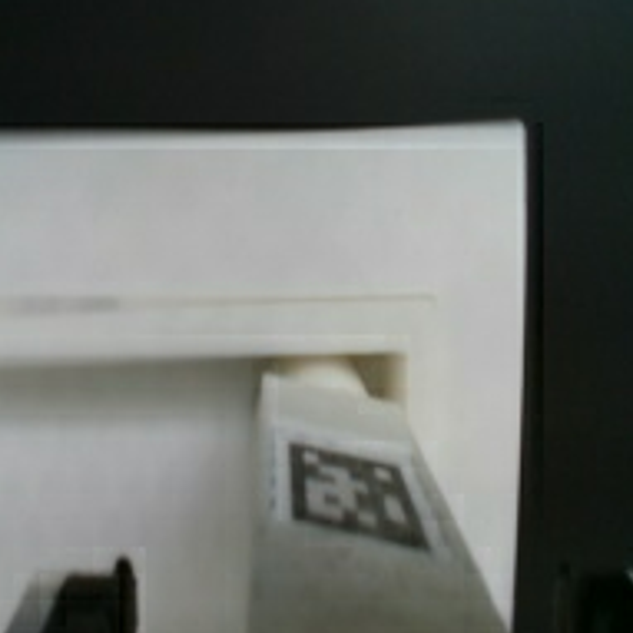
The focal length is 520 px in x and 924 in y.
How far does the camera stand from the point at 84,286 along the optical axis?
0.108 meters

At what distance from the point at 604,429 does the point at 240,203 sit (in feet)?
0.367

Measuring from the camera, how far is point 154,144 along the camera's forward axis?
107 millimetres

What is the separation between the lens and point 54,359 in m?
0.108

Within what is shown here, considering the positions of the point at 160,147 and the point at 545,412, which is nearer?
the point at 160,147

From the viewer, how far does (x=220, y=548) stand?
14.1 centimetres

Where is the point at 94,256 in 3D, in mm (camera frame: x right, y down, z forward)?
(-46, -7, 108)

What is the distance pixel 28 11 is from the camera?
0.429ft

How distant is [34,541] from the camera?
0.138 m

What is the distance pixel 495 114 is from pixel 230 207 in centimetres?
7.5

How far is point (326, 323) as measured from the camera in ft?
0.371

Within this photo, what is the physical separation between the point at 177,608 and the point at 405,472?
0.079 metres

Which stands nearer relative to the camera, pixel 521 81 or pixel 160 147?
pixel 160 147

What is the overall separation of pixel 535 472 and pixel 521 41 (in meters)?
0.068

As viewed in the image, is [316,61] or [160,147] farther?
[316,61]

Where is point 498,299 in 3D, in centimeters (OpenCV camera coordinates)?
(4.0, -0.2, 11.5)

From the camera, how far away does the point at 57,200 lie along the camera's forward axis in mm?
107

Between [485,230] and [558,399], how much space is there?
0.054 m

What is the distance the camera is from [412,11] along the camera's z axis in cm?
13.8

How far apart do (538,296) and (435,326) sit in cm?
4.8

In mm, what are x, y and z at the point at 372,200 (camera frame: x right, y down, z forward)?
(12, -14, 112)
